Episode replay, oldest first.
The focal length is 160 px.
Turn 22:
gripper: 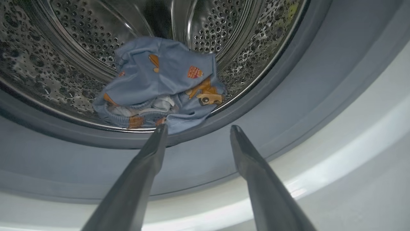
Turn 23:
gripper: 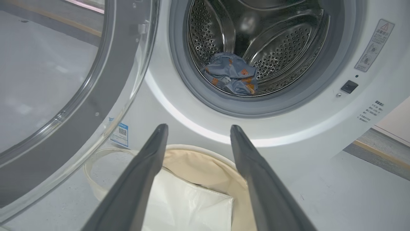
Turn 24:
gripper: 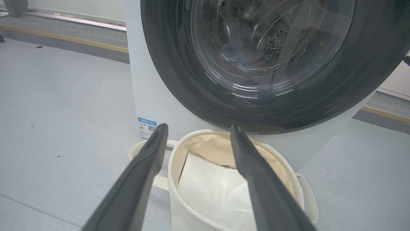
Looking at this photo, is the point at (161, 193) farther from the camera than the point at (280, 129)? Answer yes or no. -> Yes
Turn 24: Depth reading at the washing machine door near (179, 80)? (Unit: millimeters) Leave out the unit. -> 387
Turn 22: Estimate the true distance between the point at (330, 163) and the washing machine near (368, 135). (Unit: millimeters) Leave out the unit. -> 43
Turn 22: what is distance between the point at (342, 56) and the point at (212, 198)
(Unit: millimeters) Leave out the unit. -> 176
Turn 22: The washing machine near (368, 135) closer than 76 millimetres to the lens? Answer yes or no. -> No
